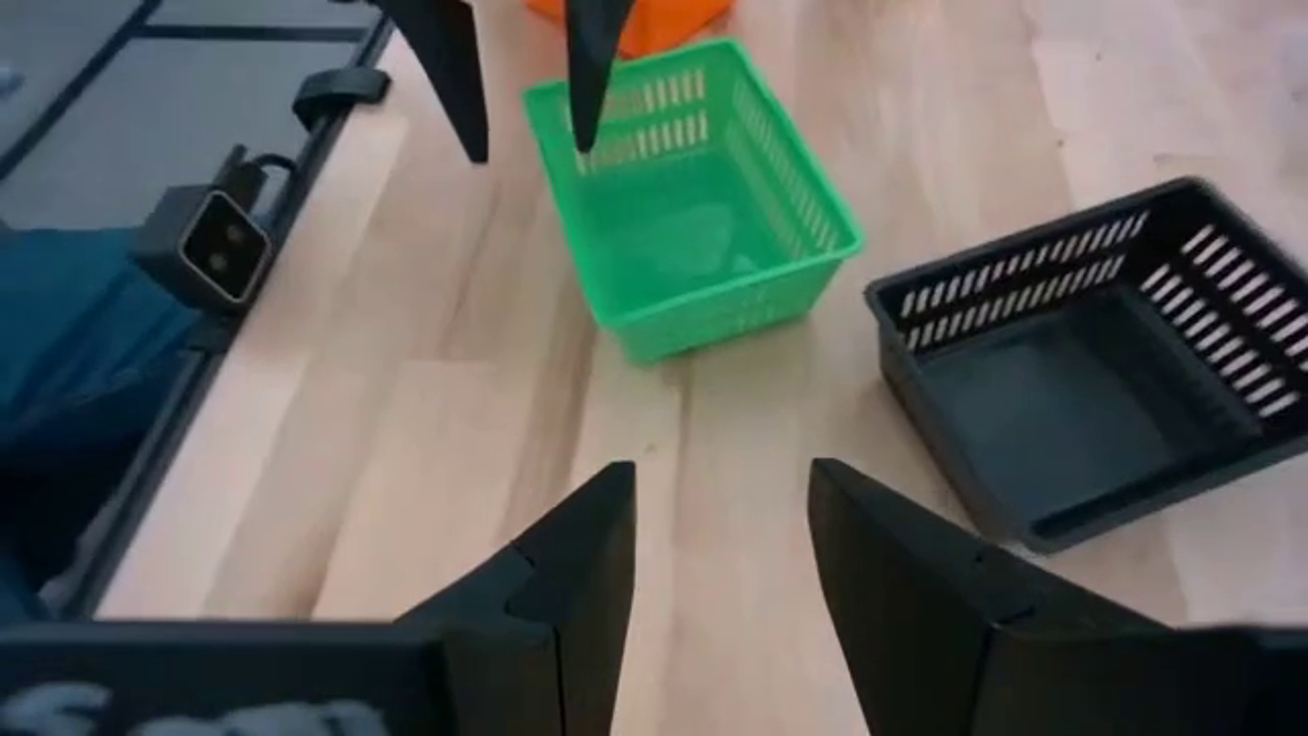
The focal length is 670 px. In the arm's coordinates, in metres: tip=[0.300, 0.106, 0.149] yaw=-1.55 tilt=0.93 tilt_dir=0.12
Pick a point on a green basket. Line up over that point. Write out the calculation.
Green basket: pixel (710, 232)
Where the gripper would land: (740, 647)
Error right in the picture ~ -0.003 m
Error up in the picture ~ 0.197 m
Picture right, in the arm's axes = (cos(yaw), sin(yaw)) = (cos(-1.55), sin(-1.55)) = (0.021, -1.000)
Picture up, in the arm's axes = (-sin(yaw), cos(yaw)) = (1.000, 0.021)
Move = error right * picture right + error up * picture up = -0.003 * (0.021, -1.000) + 0.197 * (1.000, 0.021) = (0.197, 0.007) m
Goal = tip + move = (0.300, 0.106) + (0.197, 0.007) = (0.497, 0.113) m
Distance to move = sqrt(0.197**2 + 0.007**2) = 0.197 m
Lined up already (within 0.02 m)? 0.197 >= 0.02, so no
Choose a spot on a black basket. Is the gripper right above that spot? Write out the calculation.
Black basket: pixel (1096, 344)
Where the gripper would land: (740, 647)
Error right in the picture ~ 0.163 m
Error up in the picture ~ 0.121 m
Picture right, in the arm's axes = (cos(yaw), sin(yaw)) = (cos(-1.55), sin(-1.55)) = (0.021, -1.000)
Picture up, in the arm's axes = (-sin(yaw), cos(yaw)) = (1.000, 0.021)
Move = error right * picture right + error up * picture up = 0.163 * (0.021, -1.000) + 0.121 * (1.000, 0.021) = (0.124, -0.160) m
Goal = tip + move = (0.300, 0.106) + (0.124, -0.160) = (0.424, -0.054) m
Distance to move = sqrt(0.124**2 + (-0.160)**2) = 0.202 m
Lined up (within 0.02 m)? 0.202 >= 0.02, so no
